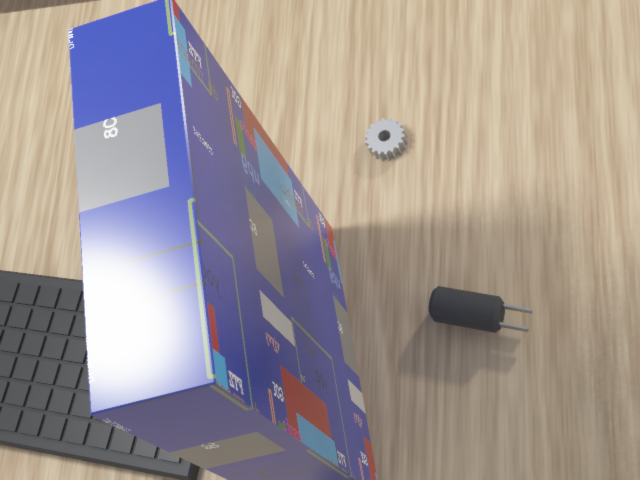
- what is distance of the gear @ <389, 145> to the camera
In inches, please. Just the number.
= 29.0
- what is distance of the charger @ <471, 310> to the camera
In inches, please. Just the number.
= 25.9
- what is distance of the spot at pixel <281, 306> to the camera
In inches, please. Just the number.
= 21.0
- what is distance of the spot at pixel <36, 31> to the camera
In inches, please. Just the number.
= 35.3
- what is distance of the spot at pixel <358, 363> to the camera
In inches, please. Just the number.
= 27.3
- what is distance of the spot at pixel <303, 194> to the camera
In inches, please. Just the number.
= 26.3
